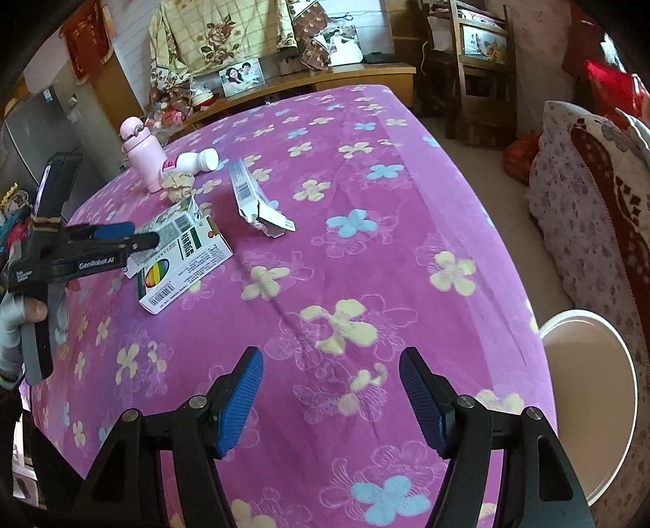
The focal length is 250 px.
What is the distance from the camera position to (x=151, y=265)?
0.688 feet

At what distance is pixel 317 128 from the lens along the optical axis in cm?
36.2

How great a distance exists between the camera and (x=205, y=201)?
0.987ft

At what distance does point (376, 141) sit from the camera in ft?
0.989

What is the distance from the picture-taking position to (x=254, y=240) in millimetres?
232

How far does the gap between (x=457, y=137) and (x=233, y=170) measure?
131.2cm

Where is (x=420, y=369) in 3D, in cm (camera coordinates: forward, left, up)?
(9.2, -3.7, -3.2)

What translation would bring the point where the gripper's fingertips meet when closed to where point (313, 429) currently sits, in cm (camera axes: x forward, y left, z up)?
(0.4, 0.9, -4.8)

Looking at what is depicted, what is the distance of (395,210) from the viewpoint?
218 mm

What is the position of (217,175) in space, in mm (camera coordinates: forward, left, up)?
(340, 175, 179)

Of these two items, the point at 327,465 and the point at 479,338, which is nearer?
the point at 327,465

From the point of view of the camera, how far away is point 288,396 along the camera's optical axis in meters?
0.148

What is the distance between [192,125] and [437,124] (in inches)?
57.11

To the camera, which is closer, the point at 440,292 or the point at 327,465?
the point at 327,465

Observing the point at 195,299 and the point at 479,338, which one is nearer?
the point at 479,338

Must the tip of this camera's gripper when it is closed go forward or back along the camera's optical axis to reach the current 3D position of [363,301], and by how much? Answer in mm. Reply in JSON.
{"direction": "forward", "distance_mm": 45}

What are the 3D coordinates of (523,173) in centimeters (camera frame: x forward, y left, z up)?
(76.0, -85.9, 50.5)

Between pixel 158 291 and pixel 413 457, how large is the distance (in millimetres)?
241

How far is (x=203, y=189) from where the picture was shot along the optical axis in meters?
0.325

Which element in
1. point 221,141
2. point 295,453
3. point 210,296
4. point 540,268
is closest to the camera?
point 295,453

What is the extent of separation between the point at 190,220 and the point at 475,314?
0.277 m

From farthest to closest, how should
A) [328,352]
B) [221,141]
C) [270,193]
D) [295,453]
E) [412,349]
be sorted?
[221,141] > [270,193] > [328,352] > [295,453] > [412,349]

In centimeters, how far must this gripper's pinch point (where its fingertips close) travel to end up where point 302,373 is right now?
3.5

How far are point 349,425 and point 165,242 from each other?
248mm

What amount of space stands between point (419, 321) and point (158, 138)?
1654 millimetres

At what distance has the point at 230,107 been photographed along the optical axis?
109.3 cm

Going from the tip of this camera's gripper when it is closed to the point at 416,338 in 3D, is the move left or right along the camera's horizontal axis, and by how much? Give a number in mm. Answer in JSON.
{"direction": "right", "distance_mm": 56}
